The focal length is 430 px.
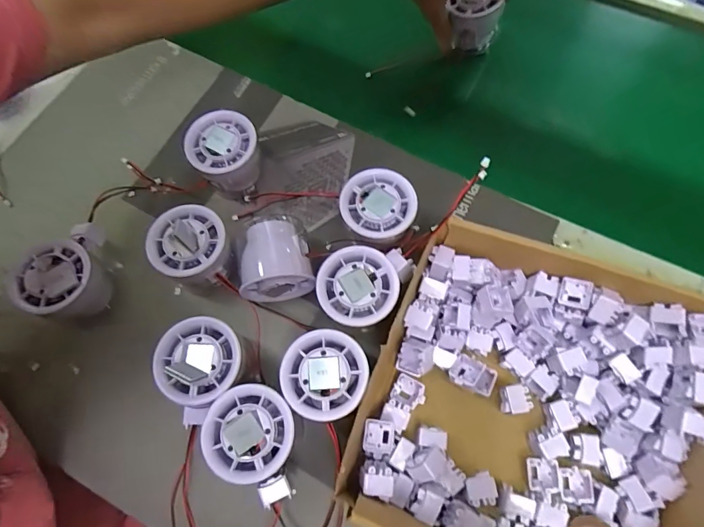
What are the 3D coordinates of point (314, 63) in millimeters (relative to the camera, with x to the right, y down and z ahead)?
(-45, -243, 519)

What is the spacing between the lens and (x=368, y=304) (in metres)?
0.30

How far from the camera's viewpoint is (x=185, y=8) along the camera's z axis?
299mm

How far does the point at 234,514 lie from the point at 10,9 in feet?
1.16

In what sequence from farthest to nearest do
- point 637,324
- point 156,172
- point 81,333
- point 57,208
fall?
1. point 57,208
2. point 156,172
3. point 81,333
4. point 637,324

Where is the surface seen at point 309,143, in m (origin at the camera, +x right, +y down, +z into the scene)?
(-0.041, -0.117, 0.415)

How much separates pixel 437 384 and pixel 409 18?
39.2 cm

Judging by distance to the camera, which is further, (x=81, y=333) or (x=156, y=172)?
(x=156, y=172)

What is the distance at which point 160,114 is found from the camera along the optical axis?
448mm

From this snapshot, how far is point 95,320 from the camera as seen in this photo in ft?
1.18

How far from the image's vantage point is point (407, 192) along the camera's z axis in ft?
1.09

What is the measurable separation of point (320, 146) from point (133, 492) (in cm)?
32.6

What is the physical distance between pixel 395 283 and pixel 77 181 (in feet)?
1.22

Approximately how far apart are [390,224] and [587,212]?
0.27 meters

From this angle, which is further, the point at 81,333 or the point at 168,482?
the point at 81,333

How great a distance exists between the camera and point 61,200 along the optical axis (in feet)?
1.48

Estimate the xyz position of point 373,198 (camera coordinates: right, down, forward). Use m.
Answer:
(0.017, -0.050, 0.333)

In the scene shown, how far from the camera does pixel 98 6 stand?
0.27m

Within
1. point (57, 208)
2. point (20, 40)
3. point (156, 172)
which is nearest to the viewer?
point (20, 40)

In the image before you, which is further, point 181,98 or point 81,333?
point 181,98

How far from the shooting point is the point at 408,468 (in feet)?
0.95

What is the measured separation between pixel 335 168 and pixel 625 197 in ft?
1.01

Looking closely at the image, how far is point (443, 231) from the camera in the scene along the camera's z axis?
0.31 metres
